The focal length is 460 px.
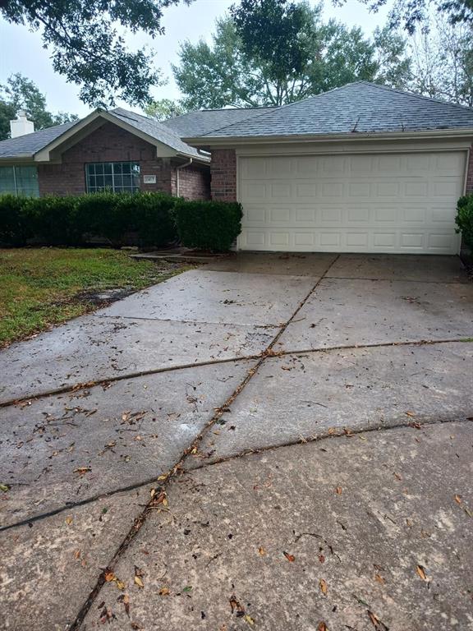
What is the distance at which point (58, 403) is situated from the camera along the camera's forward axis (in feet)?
10.4

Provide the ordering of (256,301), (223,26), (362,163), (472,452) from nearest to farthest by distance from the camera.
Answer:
(472,452), (256,301), (362,163), (223,26)

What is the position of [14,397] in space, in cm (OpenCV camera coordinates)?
(-156, 57, 325)

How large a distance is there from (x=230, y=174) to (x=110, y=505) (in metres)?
9.65

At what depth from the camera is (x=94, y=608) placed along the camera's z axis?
61.5 inches

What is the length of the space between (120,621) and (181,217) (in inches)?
369

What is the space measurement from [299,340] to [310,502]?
252 centimetres

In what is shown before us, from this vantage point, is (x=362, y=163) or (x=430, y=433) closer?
(x=430, y=433)

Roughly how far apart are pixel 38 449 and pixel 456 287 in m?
6.41

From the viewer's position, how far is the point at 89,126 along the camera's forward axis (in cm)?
1451

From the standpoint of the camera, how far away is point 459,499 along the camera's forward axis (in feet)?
6.90

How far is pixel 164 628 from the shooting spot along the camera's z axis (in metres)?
1.49

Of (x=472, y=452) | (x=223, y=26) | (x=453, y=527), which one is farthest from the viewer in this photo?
(x=223, y=26)

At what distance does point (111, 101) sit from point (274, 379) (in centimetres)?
994

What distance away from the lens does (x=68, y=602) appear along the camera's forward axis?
1583mm

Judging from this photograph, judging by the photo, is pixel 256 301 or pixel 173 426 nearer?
pixel 173 426

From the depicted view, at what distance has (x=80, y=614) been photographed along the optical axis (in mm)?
1536

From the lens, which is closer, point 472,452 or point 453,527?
point 453,527

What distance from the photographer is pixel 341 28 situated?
99.0ft

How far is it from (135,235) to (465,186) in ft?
26.0

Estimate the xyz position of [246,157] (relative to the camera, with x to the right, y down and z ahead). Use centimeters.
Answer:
(24, -366, 1072)

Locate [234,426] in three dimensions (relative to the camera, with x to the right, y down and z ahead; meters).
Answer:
(-0.01, 0.68, 2.81)

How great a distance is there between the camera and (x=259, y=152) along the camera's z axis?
34.6ft
